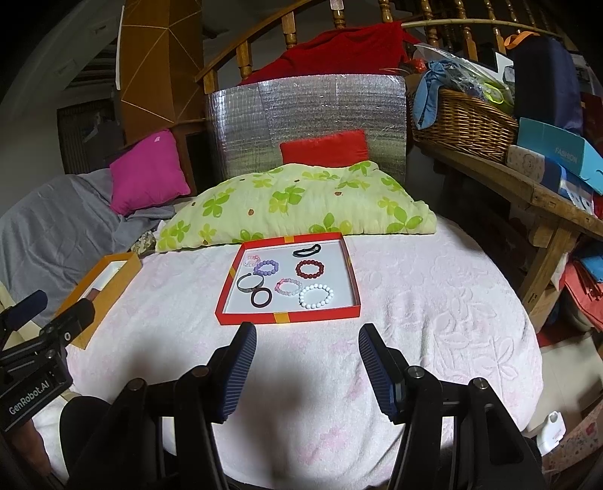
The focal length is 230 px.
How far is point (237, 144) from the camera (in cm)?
105.6
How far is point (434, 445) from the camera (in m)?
0.042
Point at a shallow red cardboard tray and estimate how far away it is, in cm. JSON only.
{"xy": [348, 312], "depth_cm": 39.1}
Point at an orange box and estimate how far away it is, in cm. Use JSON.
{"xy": [109, 293], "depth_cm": 48.0}
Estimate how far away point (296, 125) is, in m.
0.978
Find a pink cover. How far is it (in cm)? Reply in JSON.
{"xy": [147, 176], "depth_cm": 76.4}
